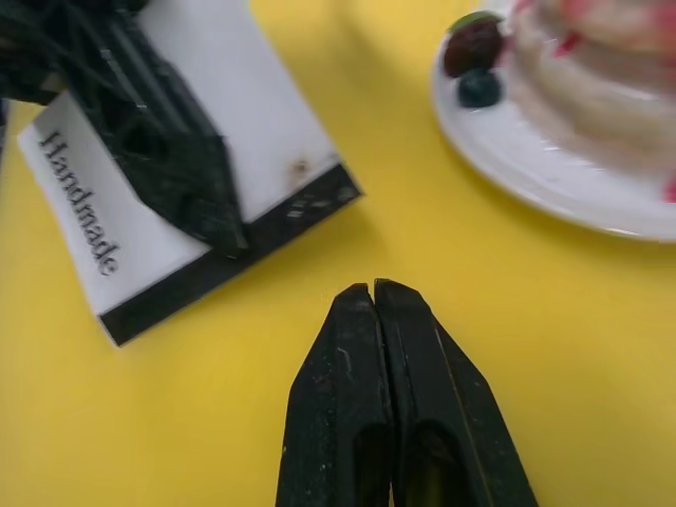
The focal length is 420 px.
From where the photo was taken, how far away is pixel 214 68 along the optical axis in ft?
0.353

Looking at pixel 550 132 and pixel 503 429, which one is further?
pixel 550 132

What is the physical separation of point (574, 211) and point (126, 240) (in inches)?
4.89

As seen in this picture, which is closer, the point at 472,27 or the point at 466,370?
the point at 466,370

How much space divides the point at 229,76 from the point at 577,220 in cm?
9.8

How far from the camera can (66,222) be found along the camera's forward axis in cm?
12.6

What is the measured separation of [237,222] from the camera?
0.342 ft

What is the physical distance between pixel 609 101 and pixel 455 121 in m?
0.043

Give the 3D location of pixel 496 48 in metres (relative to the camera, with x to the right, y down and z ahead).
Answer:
(0.049, -0.062, 0.126)

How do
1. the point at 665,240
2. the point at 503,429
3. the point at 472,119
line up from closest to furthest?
the point at 503,429 < the point at 665,240 < the point at 472,119

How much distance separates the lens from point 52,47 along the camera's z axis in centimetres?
10.1

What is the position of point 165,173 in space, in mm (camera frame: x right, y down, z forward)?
(-45, -19, 104)

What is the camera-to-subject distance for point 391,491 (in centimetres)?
6.4

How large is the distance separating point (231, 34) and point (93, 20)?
0.033 meters

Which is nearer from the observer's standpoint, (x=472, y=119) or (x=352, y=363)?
(x=352, y=363)

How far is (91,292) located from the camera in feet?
0.396

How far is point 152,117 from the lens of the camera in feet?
0.324

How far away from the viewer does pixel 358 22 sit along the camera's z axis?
0.184m

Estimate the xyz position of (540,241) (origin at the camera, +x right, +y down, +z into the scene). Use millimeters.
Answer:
(58, -2, 117)

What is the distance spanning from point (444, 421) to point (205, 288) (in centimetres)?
7.6

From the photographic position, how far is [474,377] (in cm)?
6.9

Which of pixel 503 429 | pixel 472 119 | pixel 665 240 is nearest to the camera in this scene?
pixel 503 429

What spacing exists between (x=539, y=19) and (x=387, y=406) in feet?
0.342
